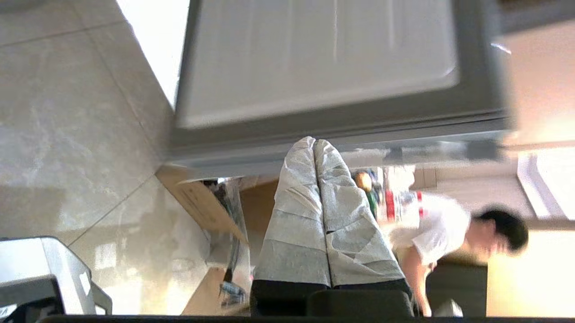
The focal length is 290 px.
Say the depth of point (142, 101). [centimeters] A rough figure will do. Maybe 131 cm.
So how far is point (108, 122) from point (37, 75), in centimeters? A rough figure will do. My estimate is 26 cm.
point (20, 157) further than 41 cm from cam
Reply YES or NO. YES
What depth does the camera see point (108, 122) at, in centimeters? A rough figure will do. Roughly 116 cm from the viewpoint.
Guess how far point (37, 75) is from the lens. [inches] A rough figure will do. Its depth is about 38 in.
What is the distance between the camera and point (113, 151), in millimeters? Point (113, 151) sits about 1168 mm away.
